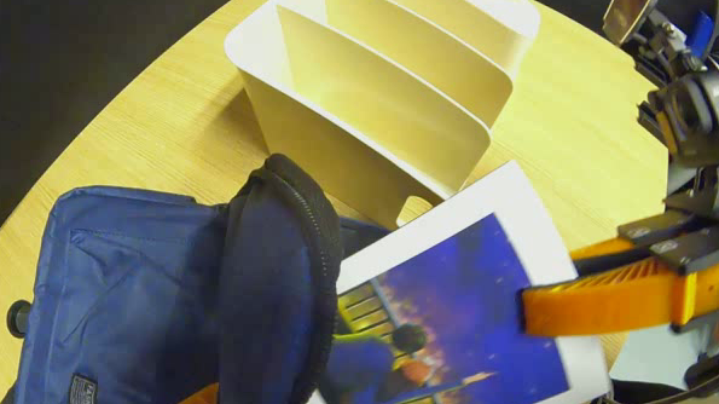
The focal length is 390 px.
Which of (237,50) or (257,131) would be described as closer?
(237,50)

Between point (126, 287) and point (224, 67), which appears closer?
point (126, 287)

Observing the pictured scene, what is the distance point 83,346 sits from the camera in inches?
9.56

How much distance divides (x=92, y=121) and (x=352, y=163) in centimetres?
39.3

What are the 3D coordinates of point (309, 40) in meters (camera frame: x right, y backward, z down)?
(-0.035, -0.340, -0.174)

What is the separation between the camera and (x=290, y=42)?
1.167 ft

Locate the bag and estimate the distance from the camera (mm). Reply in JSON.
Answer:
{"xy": [126, 312], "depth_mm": 263}

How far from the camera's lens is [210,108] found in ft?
1.541

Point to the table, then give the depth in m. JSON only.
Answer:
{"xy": [174, 131], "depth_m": 0.452}

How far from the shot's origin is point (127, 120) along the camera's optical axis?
452 mm

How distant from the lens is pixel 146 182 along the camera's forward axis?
0.419 m

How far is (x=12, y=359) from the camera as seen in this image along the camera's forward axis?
299 millimetres

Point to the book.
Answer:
(453, 323)

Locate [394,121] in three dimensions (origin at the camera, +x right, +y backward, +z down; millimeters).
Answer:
(40, -391, -92)

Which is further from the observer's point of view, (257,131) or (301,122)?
(257,131)

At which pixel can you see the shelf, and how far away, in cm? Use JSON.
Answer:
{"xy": [380, 71], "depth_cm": 33.4}

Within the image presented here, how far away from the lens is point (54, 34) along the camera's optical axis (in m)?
0.280

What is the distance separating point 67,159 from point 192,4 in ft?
1.066

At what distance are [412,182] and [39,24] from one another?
1.289ft

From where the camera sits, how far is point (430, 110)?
344 millimetres

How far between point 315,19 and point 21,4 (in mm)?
280
